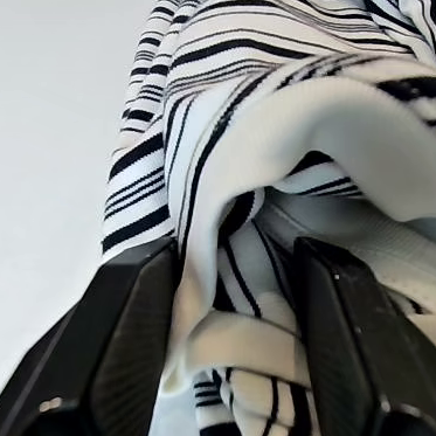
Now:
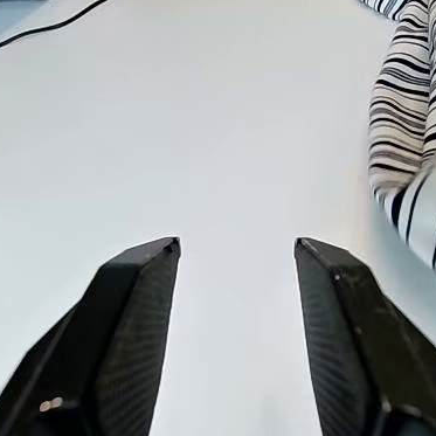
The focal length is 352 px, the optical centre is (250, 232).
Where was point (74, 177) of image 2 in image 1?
out of view
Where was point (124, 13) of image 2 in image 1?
out of view
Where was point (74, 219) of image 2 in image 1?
out of view
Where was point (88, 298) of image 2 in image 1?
on the gripper
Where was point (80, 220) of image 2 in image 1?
out of view
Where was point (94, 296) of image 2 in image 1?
on the gripper
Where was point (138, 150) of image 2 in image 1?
out of view
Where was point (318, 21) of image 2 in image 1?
out of view
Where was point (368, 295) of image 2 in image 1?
on the gripper
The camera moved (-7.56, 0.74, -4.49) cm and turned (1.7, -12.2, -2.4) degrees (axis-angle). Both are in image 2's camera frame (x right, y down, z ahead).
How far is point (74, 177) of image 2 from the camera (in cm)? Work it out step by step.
Same point in image 1: out of view, so can't triangulate
Depth by eye ≈ 24.4 cm
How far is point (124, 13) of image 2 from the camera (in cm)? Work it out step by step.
Same point in image 1: out of view, so can't triangulate
Depth by eye ≈ 40.2 cm
